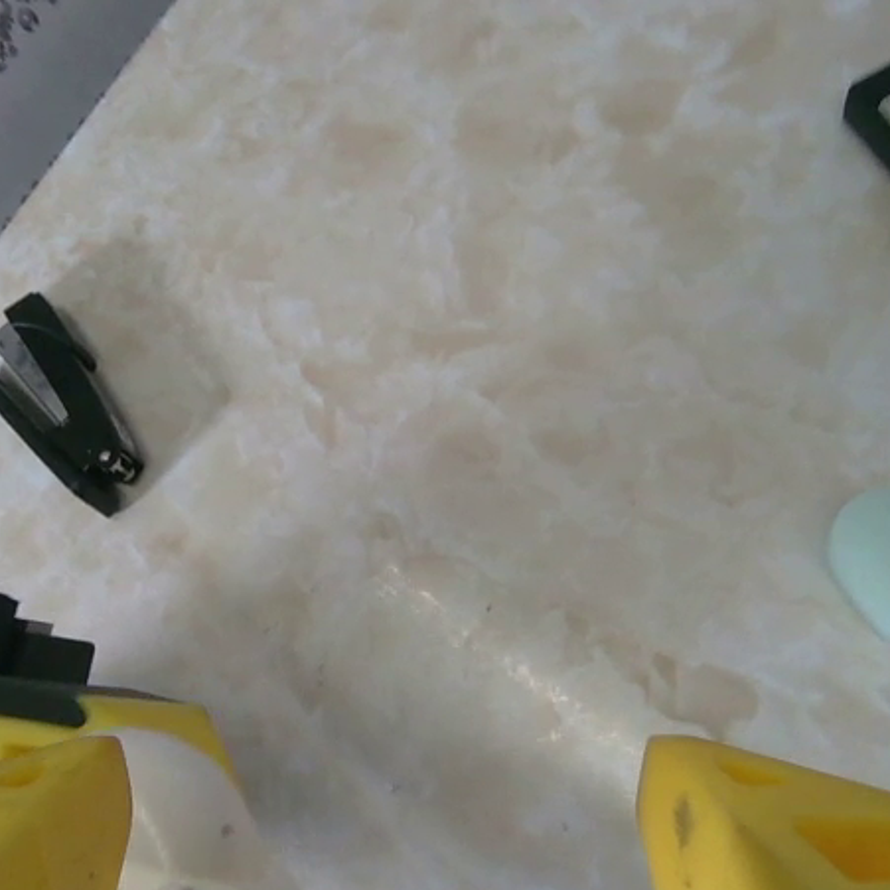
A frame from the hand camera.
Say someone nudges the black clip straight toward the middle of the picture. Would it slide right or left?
Right
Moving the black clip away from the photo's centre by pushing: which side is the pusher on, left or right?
Right
